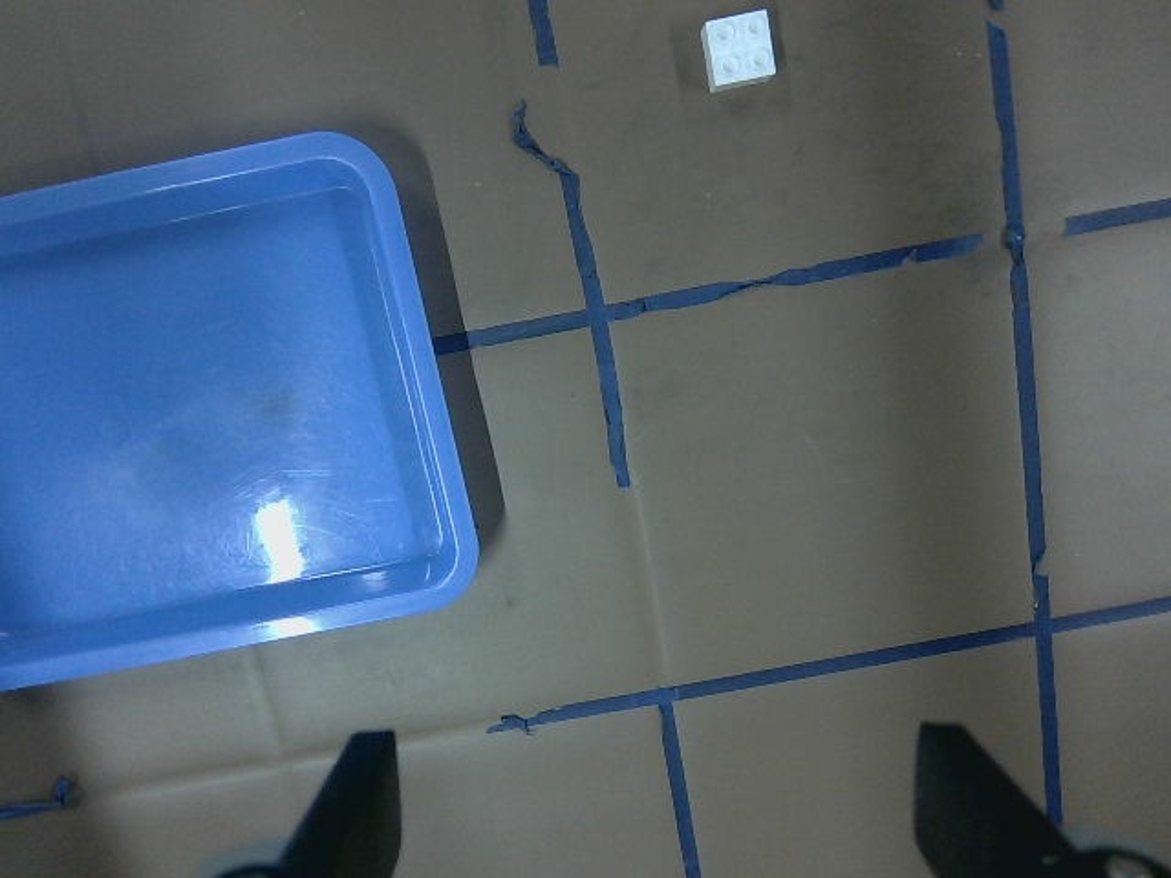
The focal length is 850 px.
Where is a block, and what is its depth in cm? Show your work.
Pixel: (738, 41)
Edge pixels: (705, 56), (770, 45)
Size in the image = sqrt((770 - 705)^2 + (56 - 45)^2) = 66 px
True size: about 3.3 cm
Depth = focal length * true size / size in the image = 850 * 3.3 / 66 = 42.5 cm
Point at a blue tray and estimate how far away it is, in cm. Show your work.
Pixel: (229, 465)
Edge pixels: (154, 166), (244, 645)
Size in the image = sqrt((244 - 154)^2 + (645 - 166)^2) = 487 px
True size: about 26.4 cm
Depth = focal length * true size / size in the image = 850 * 26.4 / 487 = 46.1 cm
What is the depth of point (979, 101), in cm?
45.8
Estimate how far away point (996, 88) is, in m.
0.457
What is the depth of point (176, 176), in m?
0.430
